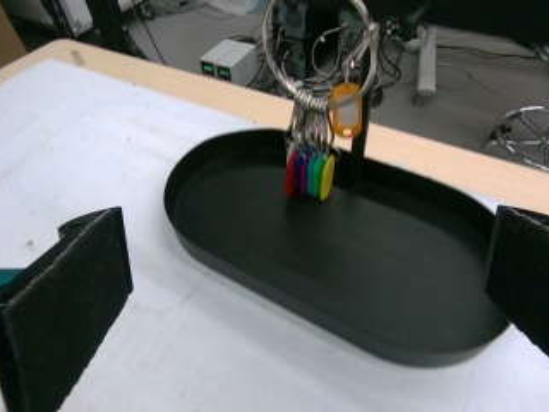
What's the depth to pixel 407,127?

56.8 inches

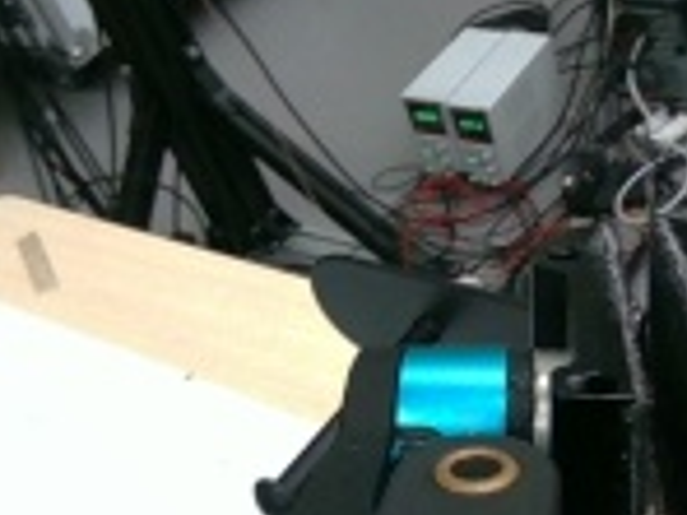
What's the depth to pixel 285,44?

85.7 inches

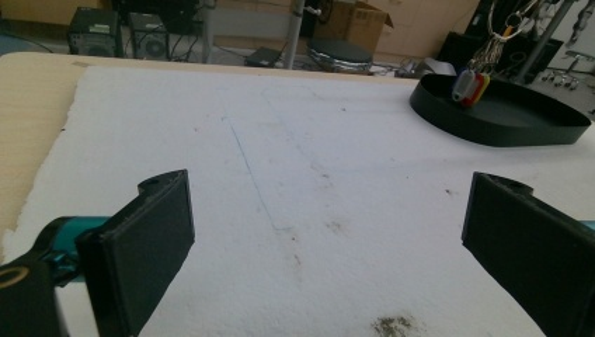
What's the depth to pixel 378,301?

6.4 inches

